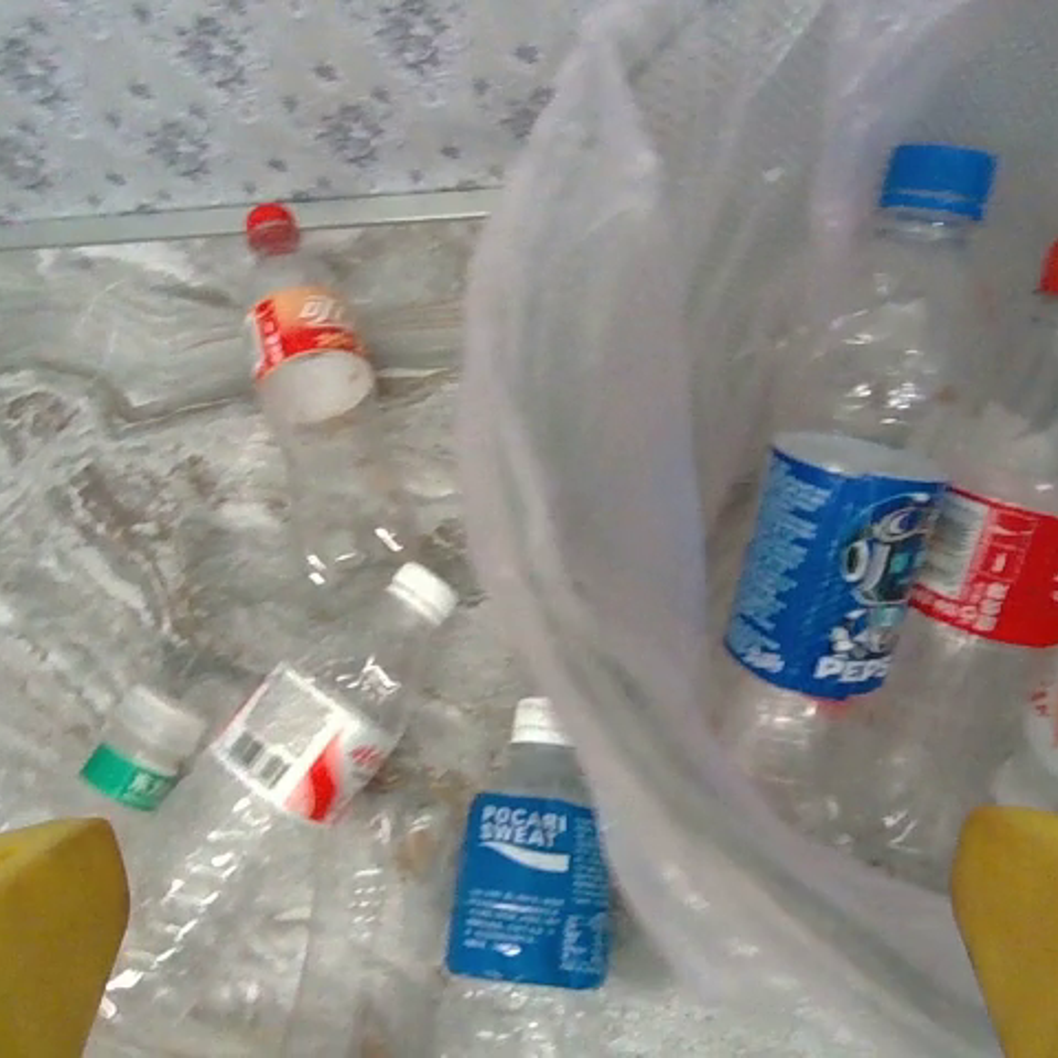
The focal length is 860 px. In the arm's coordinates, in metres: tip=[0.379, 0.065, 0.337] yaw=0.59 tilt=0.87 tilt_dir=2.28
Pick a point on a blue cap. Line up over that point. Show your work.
Blue cap: at (942, 177)
Where the gripper would land: (650, 897)
Gap right in the picture ~ 0.106 m
Gap up in the picture ~ 0.188 m
Picture right, in the arm's axes = (cos(yaw), sin(yaw)) = (cos(0.59), sin(0.59)) = (0.831, 0.556)
Picture up, in the arm's axes = (-sin(yaw), cos(yaw)) = (-0.556, 0.831)
Move = gap right * picture right + gap up * picture up = 0.106 * (0.831, 0.556) + 0.188 * (-0.556, 0.831) = (-0.016, 0.215) m
Goal = tip + move = (0.379, 0.065) + (-0.016, 0.215) = (0.363, 0.280) m
Length of the move = sqrt((-0.016)**2 + 0.215**2) = 0.216 m
Already lined up (within 0.02 m)? 0.216 >= 0.02, so no
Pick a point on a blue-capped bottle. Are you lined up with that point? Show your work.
Blue-capped bottle: at (873, 391)
Where the gripper would land: (650, 897)
Gap right in the picture ~ 0.091 m
Gap up in the picture ~ 0.150 m
Picture right, in the arm's axes = (cos(yaw), sin(yaw)) = (cos(0.59), sin(0.59)) = (0.831, 0.556)
Picture up, in the arm's axes = (-sin(yaw), cos(yaw)) = (-0.556, 0.831)
Move = gap right * picture right + gap up * picture up = 0.091 * (0.831, 0.556) + 0.150 * (-0.556, 0.831) = (-0.008, 0.175) m
Goal = tip + move = (0.379, 0.065) + (-0.008, 0.175) = (0.371, 0.240) m
Length of the move = sqrt((-0.008)**2 + 0.175**2) = 0.175 m
Lined up (within 0.02 m)? 0.175 >= 0.02, so no
